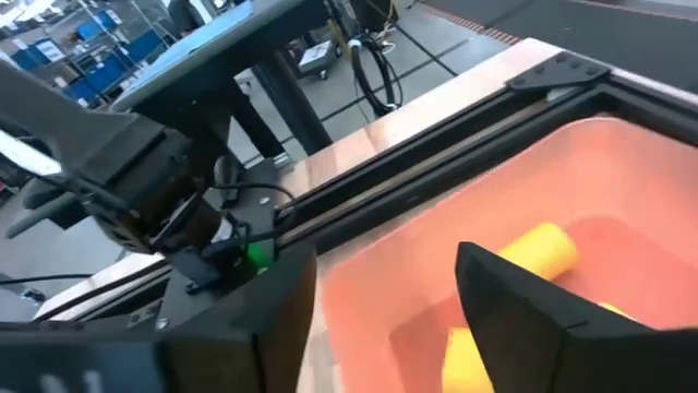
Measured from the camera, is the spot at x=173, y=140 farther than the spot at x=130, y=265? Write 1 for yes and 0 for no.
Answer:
0
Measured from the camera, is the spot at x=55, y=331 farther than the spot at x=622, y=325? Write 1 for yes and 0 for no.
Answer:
1
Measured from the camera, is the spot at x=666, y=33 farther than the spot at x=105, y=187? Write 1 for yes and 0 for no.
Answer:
1
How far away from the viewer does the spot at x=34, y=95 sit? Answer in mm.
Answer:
242 millimetres
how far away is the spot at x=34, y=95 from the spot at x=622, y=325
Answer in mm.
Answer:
338 millimetres
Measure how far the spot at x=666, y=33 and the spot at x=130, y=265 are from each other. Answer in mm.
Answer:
2189 millimetres
